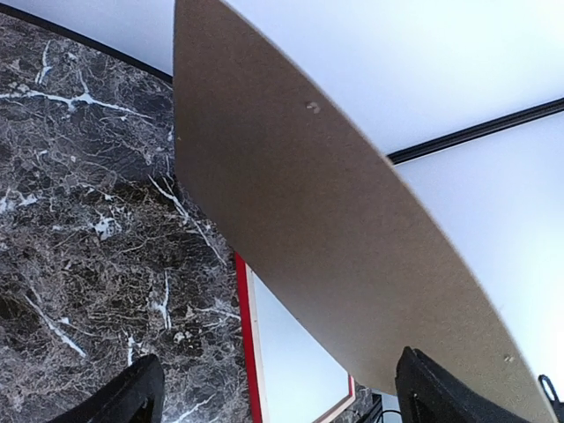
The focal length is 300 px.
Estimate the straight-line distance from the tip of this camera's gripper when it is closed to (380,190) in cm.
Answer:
9.2

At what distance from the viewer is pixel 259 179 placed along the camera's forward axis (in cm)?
22.0

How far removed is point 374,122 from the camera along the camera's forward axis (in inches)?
27.24

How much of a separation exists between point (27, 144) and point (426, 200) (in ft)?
3.029

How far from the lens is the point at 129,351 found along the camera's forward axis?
28.1cm

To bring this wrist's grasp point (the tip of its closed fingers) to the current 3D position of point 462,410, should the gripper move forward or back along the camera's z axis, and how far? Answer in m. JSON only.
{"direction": "back", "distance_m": 0.040}

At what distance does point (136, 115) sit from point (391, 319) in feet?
1.253

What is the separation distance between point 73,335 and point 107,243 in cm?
10.7

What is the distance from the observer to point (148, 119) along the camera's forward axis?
1.256 feet

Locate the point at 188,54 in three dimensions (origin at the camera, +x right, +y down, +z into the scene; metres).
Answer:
(-0.060, -0.110, 0.184)

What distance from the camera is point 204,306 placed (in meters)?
0.384

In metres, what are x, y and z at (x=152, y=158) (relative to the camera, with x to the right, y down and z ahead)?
(-0.162, -0.072, 0.377)

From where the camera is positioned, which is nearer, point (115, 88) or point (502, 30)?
point (115, 88)

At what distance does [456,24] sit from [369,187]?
0.473 m

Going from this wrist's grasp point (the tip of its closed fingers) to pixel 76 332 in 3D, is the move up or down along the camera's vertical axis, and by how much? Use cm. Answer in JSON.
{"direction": "down", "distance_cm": 6.6}

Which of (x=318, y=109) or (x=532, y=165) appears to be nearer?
(x=318, y=109)

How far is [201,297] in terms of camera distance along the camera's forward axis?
1.262ft

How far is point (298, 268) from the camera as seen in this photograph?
10.65 inches

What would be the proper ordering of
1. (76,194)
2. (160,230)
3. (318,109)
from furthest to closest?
(160,230)
(76,194)
(318,109)

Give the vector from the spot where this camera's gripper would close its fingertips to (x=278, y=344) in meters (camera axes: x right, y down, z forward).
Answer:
(0.005, 0.169, 0.387)

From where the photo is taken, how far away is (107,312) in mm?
275

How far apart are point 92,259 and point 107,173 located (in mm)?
103

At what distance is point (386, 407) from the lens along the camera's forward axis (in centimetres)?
77.0

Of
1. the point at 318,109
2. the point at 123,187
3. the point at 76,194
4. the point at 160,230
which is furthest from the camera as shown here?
the point at 160,230

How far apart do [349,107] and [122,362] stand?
2.049ft

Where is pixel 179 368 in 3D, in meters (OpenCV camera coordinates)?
(-0.116, 0.191, 0.324)

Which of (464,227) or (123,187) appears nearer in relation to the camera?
(123,187)
